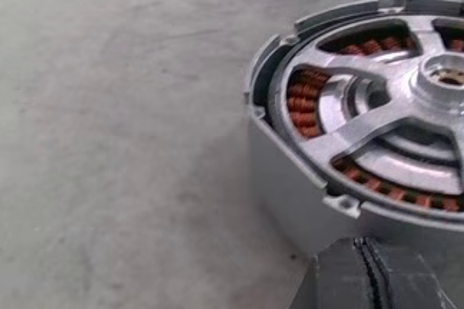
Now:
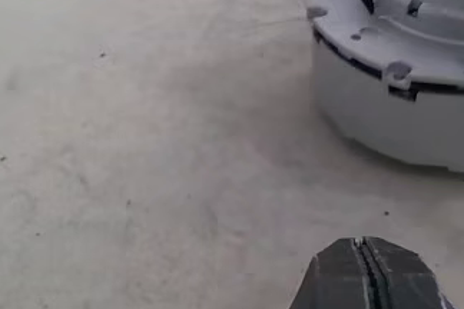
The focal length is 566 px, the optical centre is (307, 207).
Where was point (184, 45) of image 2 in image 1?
[77, 61]
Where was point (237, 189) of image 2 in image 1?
[121, 231]
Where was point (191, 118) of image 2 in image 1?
[76, 145]
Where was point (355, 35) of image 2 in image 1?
moved
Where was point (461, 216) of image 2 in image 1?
hidden
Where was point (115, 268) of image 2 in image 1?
out of view
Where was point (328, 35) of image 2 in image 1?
moved
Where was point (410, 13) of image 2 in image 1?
moved
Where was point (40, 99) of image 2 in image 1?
out of view
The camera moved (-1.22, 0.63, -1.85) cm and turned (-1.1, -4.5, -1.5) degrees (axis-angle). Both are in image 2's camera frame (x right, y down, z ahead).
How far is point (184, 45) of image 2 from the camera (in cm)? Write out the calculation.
Same point in image 1: (77, 61)
Lens distortion: small
With the camera's turn undone = (77, 61) rotated by (1.1, 4.5, 1.5) degrees = (130, 48)
Parallax in x = 130 - 184 = -54 px
Pixels from centre = 130 - 307 = -177 px
Depth = (focal length * move right - pixels from centre * move ahead) / parallax = (566 * (-1.22) - (-177) * (-1.85)) / (-54) = (-690.52 - 327.45) / (-54) = -1017.97 / (-54) = 18.9 cm
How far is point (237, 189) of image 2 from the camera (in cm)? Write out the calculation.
Same point in image 1: (121, 231)
Lens distortion: small
With the camera's turn undone = (121, 231) rotated by (1.1, 4.5, 1.5) degrees = (169, 216)
Parallax in x = 169 - 237 = -68 px
Pixels from centre = 169 - 307 = -138 px
Depth = (focal length * move right - pixels from centre * move ahead) / parallax = (566 * (-1.22) - (-138) * (-1.85)) / (-68) = (-690.52 - 255.3) / (-68) = -945.82 / (-68) = 13.9 cm
